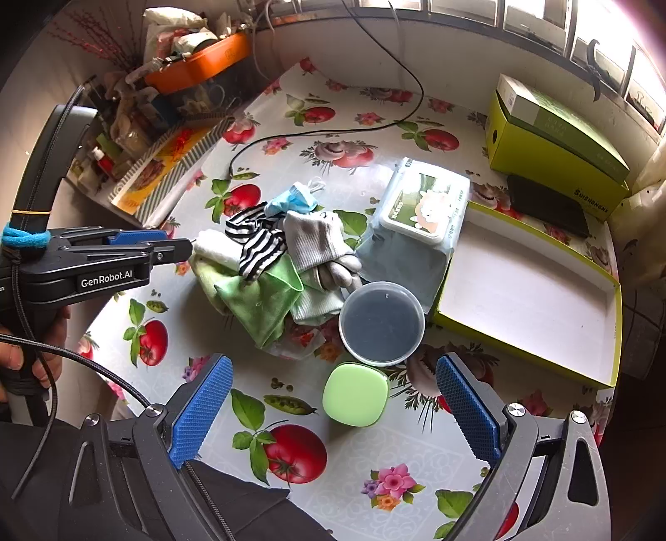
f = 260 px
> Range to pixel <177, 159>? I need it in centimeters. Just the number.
47.5
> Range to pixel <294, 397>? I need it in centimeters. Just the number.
24.4
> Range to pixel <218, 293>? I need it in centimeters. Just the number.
24.3
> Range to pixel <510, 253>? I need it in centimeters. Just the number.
26.5
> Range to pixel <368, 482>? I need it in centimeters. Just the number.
19.6
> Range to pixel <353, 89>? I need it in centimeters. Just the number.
47.5
